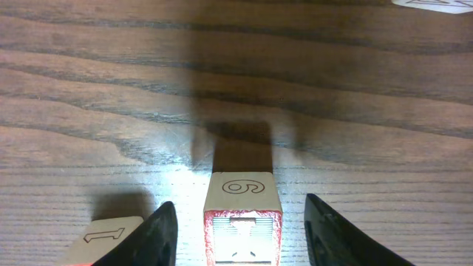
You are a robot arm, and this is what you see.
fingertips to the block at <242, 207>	0.010m
